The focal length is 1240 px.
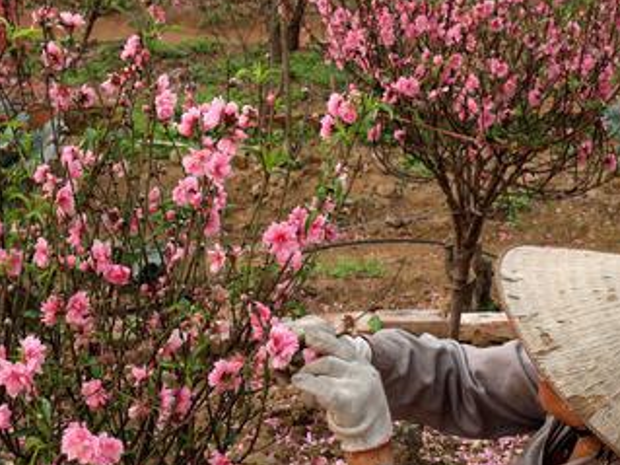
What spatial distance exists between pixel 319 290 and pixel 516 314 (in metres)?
4.07

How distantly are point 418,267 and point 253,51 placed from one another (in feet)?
12.7

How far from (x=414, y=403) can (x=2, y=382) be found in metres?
0.94

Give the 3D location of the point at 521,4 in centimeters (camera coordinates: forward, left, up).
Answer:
(490, -84, 90)

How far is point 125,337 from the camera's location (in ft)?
7.96

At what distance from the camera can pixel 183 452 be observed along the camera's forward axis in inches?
101

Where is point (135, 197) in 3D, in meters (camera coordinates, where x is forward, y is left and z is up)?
(2.78, 0.38, 0.08)

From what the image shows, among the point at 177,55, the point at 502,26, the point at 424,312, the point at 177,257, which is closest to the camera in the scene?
the point at 177,257

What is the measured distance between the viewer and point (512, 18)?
479 cm

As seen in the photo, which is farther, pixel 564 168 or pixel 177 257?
pixel 564 168

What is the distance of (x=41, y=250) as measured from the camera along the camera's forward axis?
90.0 inches

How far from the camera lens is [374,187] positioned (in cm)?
785

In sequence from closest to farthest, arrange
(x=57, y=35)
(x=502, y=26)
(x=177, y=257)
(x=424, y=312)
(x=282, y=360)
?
(x=282, y=360)
(x=177, y=257)
(x=57, y=35)
(x=502, y=26)
(x=424, y=312)

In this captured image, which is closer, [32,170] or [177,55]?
[32,170]

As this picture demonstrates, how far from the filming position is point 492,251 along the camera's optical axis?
277 inches

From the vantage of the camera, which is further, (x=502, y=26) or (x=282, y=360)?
(x=502, y=26)

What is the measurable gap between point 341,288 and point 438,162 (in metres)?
1.82

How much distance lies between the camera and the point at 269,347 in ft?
7.05

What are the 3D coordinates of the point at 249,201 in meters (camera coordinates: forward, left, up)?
(7.57, 0.36, 0.19)

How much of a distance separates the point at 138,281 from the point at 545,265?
82 cm

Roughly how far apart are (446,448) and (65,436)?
10.7ft

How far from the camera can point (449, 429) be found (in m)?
2.73

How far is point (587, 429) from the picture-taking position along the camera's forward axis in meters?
2.22
